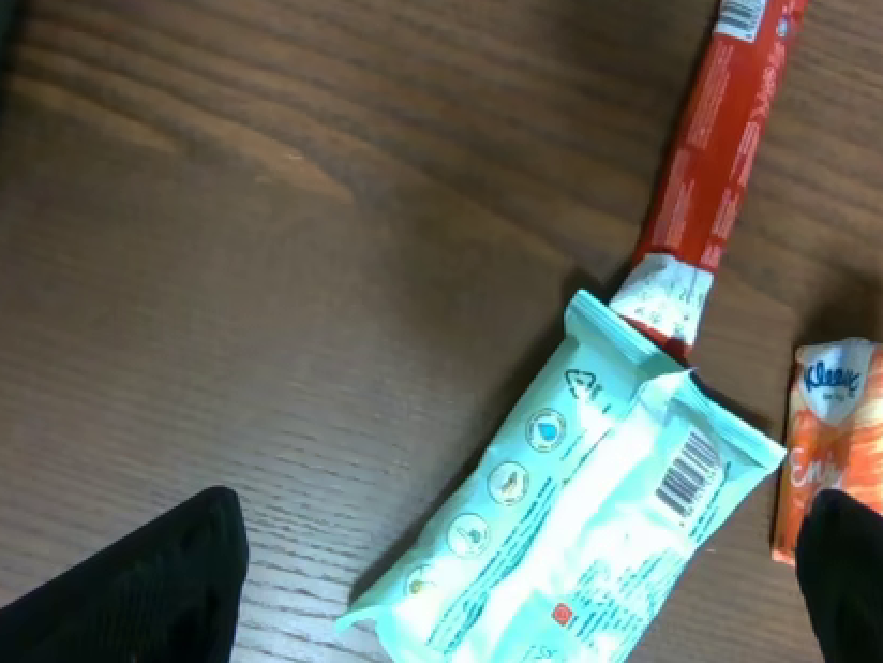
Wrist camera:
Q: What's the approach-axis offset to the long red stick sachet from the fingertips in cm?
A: 17.1 cm
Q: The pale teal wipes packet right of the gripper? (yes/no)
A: yes
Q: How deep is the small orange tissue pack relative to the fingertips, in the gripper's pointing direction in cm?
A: 8.4 cm
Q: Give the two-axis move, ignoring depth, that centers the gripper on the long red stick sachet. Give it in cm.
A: right by 6.9 cm, then up by 2.0 cm
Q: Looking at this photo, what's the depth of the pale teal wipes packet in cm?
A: 20.9 cm
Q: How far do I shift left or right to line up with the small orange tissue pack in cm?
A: right by 10.2 cm
